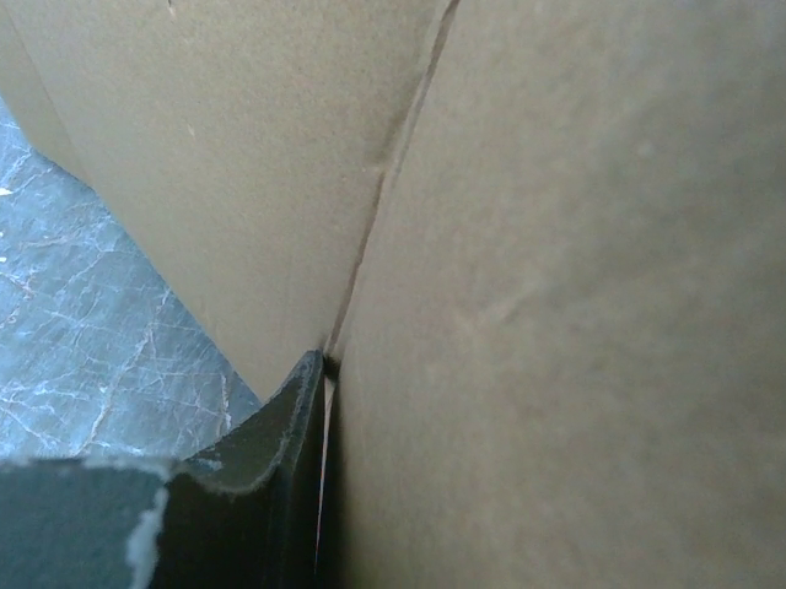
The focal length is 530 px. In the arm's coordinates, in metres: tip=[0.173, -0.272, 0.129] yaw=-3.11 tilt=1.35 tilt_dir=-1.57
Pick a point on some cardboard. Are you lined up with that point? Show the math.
Cardboard: at (601, 401)
Going straight down, the gripper lands at: (343, 362)
Gap right in the image ≈ 0.011 m
Gap up in the image ≈ -0.038 m
Image right, in the arm's axes = (cos(yaw), sin(yaw)) = (cos(-3.11), sin(-3.11)) = (-1.000, -0.032)
Image up, in the arm's axes = (-sin(yaw), cos(yaw)) = (0.032, -1.000)
Move = gap right * image right + gap up * image up = 0.011 * (-1.000, -0.032) + (-0.038) * (0.032, -1.000) = (-0.012, 0.038) m
New position = tip + move = (0.173, -0.272) + (-0.012, 0.038) = (0.161, -0.234) m
Length of the move = sqrt((-0.012)^2 + 0.038^2) = 0.040 m
Lined up (within 0.02 m)? 0.040 >= 0.02, so no
